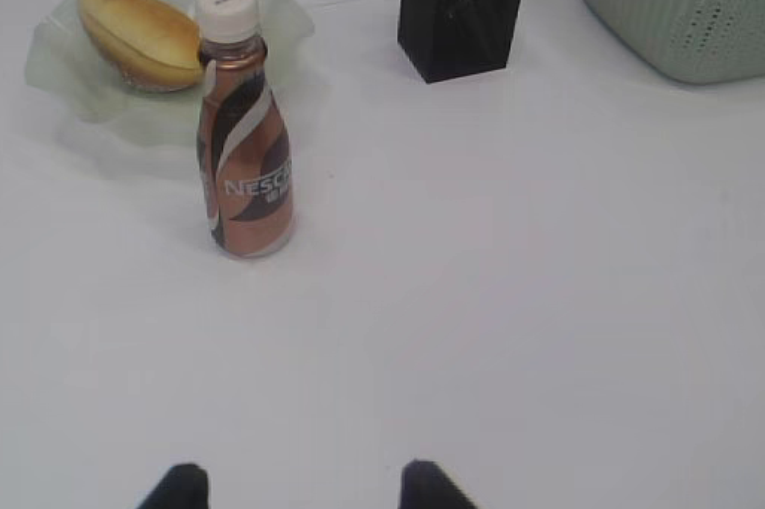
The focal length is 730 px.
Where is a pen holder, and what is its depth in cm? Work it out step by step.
Position in the image: (462, 33)
Edges: (398, 36), (512, 36)
Span in the image = 512 − 398 = 114 px
Real span ≈ 9.4 cm
Distance = focal length × real span / span in the image = 730 × 9.4 / 114 = 60.2 cm
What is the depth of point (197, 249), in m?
0.486
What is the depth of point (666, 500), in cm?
36.3
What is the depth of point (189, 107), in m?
0.588
